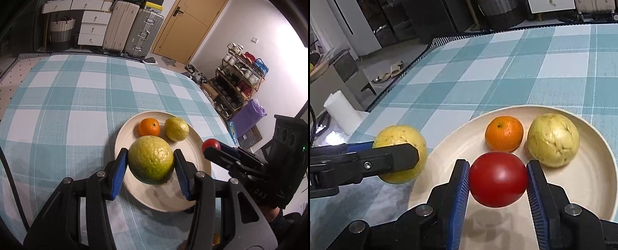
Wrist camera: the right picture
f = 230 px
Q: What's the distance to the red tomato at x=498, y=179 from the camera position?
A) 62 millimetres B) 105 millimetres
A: B
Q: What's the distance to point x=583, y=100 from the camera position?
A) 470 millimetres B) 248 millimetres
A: B
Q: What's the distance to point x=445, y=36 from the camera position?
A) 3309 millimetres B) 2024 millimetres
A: B
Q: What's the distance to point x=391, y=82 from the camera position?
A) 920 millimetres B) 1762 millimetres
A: B
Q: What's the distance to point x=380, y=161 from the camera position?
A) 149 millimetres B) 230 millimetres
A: A
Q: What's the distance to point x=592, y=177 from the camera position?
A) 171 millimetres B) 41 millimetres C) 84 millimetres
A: A
